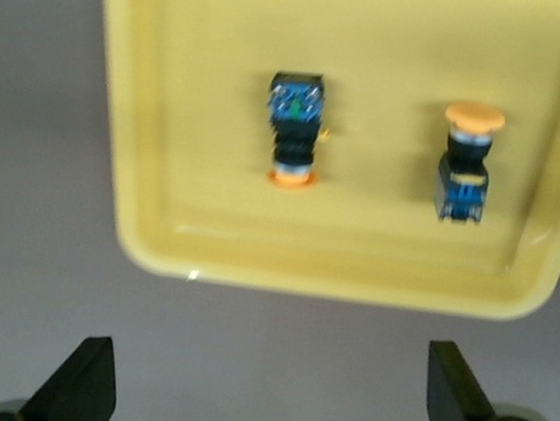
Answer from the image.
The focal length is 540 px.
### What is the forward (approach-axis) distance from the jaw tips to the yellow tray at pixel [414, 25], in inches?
Approximately 7.9 in.

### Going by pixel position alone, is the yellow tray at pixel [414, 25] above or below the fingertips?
Above.

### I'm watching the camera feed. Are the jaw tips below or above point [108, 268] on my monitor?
Below.

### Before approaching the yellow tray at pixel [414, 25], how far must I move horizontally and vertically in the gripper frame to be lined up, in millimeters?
Right: 80 mm / up: 125 mm.

